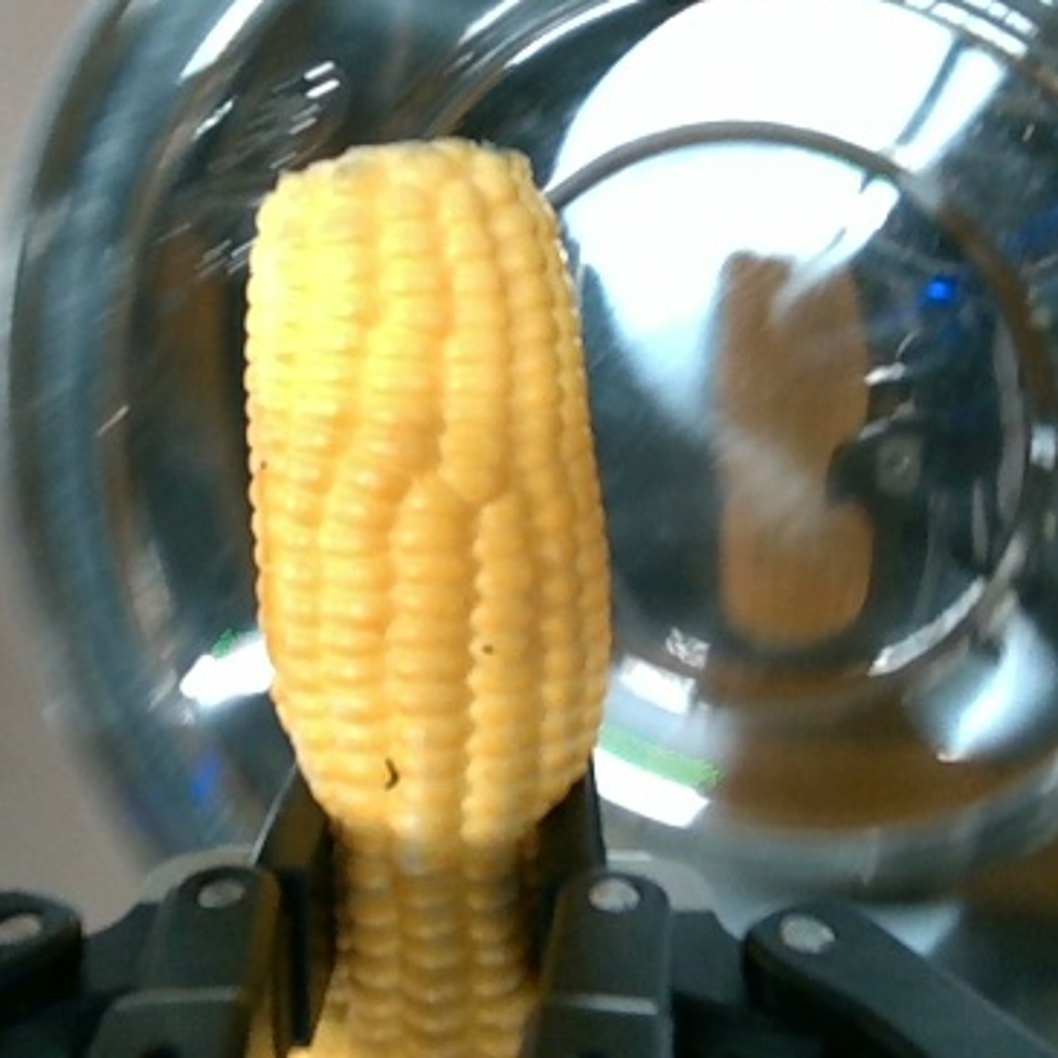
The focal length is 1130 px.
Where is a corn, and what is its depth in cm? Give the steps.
Pixel: (433, 552)
Edge pixels: (263, 629), (608, 608)
Apparent size = √((608 - 263)² + (629 - 608)²) = 346 px
Real size ≈ 4.1 cm
Depth = focal length × real size / apparent size = 1130 × 4.1 / 346 = 13.4 cm
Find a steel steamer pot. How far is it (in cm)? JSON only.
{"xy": [978, 123], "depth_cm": 21.1}
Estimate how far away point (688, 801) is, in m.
0.26
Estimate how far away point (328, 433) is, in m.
0.12
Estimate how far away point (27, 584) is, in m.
0.23
